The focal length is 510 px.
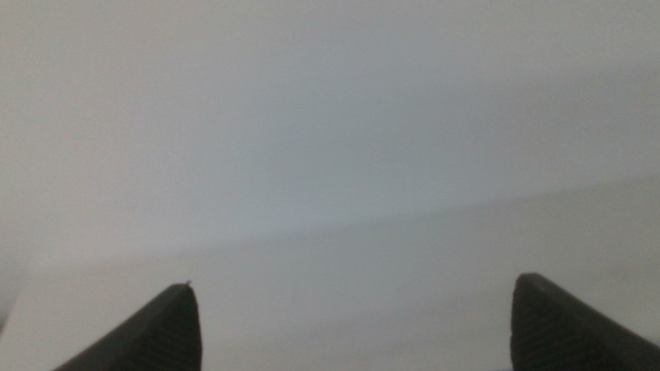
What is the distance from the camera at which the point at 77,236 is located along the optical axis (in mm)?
590

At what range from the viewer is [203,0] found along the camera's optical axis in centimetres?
50.1

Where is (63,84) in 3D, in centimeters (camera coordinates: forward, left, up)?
(51.3, 26.0, 9.9)

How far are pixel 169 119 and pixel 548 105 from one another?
0.452 metres

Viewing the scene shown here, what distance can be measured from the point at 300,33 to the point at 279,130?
0.360 ft

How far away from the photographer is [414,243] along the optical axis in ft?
2.014

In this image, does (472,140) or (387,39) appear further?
(472,140)

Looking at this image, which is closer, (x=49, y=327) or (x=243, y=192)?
(x=49, y=327)

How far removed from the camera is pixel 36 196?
1.831 ft

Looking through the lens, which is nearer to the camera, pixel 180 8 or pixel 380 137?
pixel 180 8

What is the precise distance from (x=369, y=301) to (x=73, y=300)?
0.313 meters

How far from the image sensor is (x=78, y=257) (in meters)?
0.602

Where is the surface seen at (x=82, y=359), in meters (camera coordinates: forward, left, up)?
(0.085, 0.040, -0.028)

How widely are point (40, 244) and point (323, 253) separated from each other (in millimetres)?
317

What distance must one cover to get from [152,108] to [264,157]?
13.0 cm

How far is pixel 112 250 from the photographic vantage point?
607 mm

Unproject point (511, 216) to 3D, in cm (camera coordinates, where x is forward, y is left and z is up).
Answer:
(65.4, -23.3, -4.0)

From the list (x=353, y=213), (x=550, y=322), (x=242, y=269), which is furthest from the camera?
(x=353, y=213)

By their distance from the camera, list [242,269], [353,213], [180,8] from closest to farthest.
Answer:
[180,8] < [242,269] < [353,213]

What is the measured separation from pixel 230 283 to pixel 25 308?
210mm

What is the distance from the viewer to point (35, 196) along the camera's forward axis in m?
0.558

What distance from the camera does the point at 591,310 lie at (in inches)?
3.78

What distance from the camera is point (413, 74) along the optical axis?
57.9 centimetres
